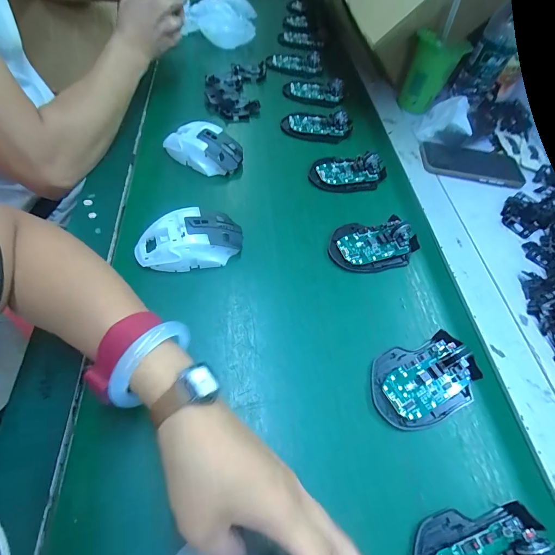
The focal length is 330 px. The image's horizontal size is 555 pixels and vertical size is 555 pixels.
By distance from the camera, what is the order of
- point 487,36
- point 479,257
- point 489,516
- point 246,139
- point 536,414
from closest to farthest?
point 489,516 < point 536,414 < point 479,257 < point 246,139 < point 487,36

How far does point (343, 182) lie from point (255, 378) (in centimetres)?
30.7

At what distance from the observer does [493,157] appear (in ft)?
1.793

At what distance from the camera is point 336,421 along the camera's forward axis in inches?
11.60

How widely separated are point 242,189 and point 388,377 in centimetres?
30.6

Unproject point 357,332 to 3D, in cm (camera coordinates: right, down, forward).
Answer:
(8.5, 5.8, 34.8)

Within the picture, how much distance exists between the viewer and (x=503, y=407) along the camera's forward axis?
1.045 ft

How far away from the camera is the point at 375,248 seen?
0.405m

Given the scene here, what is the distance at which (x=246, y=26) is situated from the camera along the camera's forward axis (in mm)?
649

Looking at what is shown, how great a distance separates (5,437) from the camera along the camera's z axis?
0.259 meters

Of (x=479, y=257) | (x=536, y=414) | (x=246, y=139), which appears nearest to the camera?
(x=536, y=414)

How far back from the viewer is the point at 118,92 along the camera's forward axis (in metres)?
0.483

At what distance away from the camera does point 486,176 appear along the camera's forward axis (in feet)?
1.694

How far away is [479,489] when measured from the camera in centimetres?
27.8

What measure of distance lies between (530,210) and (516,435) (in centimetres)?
33.1

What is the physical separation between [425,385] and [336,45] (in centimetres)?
63.2

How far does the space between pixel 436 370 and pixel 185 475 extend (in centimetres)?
25.1

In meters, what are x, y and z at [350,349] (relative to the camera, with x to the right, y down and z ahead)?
(0.075, 0.073, 0.334)

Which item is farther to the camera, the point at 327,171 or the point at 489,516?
the point at 327,171

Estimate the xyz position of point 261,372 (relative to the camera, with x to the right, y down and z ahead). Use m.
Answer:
(-0.015, 0.091, 0.312)

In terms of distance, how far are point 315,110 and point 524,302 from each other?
0.435 metres

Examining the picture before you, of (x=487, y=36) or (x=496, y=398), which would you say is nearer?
(x=496, y=398)

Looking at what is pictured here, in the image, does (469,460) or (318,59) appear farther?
(318,59)
